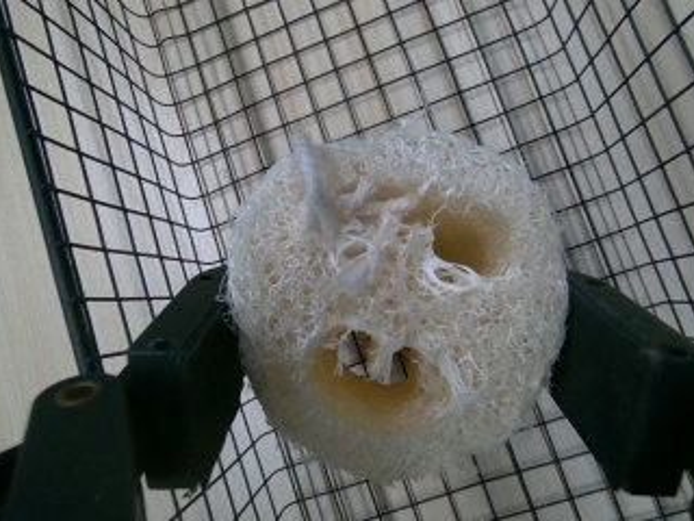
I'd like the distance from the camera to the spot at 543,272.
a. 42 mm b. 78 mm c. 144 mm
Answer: b
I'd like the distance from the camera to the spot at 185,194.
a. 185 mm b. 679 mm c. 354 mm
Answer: a
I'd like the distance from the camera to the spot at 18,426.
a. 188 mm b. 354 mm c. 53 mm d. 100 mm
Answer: a
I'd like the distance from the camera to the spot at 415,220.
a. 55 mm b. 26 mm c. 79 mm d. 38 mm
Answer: c
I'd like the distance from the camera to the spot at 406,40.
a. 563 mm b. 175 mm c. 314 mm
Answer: b
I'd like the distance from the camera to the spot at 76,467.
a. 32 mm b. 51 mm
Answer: b
